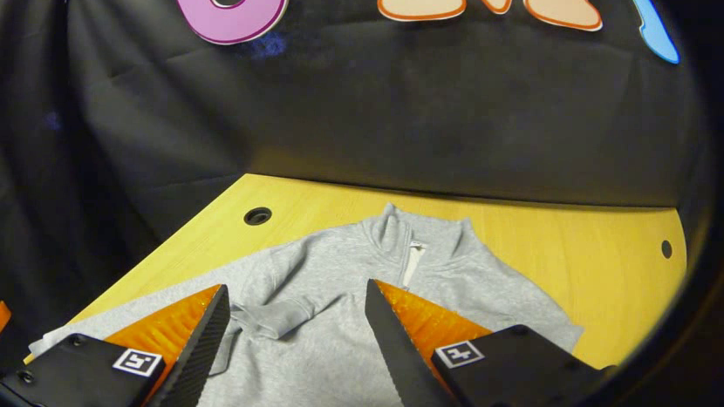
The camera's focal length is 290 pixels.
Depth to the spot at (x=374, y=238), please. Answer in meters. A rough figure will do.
0.43 metres.

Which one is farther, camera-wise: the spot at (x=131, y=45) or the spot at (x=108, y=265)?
The spot at (x=108, y=265).

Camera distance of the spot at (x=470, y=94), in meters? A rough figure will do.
0.38 metres.

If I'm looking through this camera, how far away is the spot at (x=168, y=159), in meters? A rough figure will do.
0.57 metres.

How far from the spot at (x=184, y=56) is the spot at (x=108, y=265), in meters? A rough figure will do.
0.75 metres.

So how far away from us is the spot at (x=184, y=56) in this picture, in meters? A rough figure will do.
0.39 metres.

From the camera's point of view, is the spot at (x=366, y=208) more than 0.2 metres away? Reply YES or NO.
YES.

